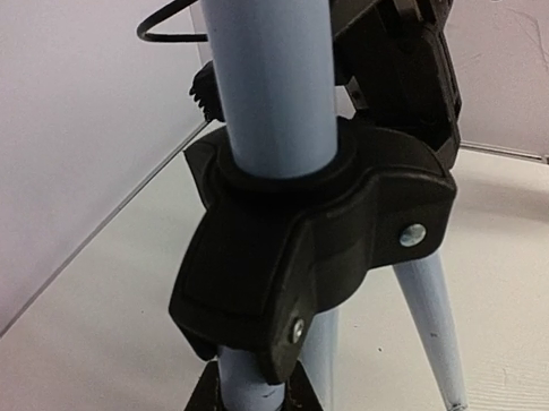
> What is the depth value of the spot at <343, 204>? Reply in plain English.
The depth of the spot at <343, 204> is 6.6 cm.
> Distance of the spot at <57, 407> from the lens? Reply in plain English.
The distance from the camera to the spot at <57, 407> is 33.0 cm.
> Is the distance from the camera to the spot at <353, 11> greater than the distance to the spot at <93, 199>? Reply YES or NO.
NO
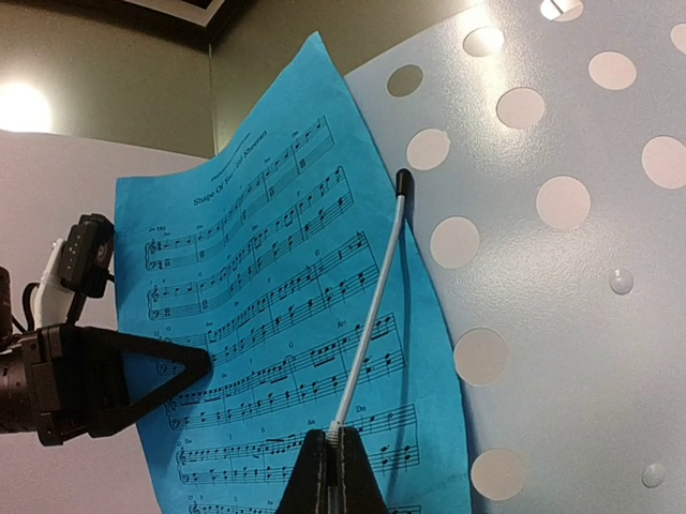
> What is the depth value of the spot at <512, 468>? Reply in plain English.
The depth of the spot at <512, 468> is 11.1 cm.
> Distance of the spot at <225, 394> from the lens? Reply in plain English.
The distance from the camera to the spot at <225, 394> is 19.9 cm.
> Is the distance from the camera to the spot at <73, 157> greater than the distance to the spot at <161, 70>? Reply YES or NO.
NO
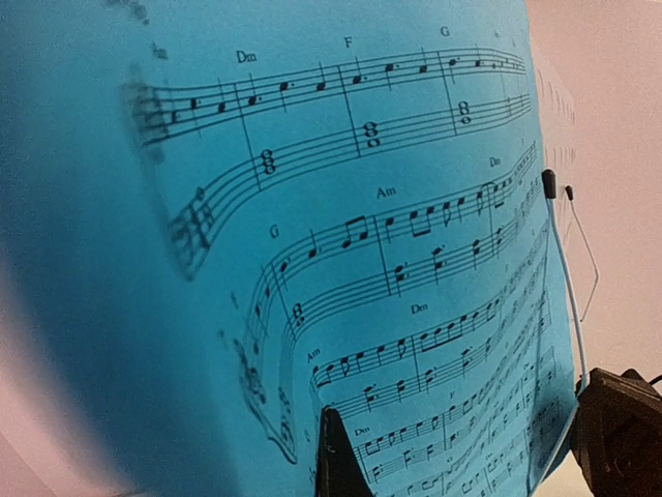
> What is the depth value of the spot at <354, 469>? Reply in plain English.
The depth of the spot at <354, 469> is 6.3 cm.
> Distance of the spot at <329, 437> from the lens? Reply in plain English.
The distance from the camera to the spot at <329, 437> is 7.5 cm.
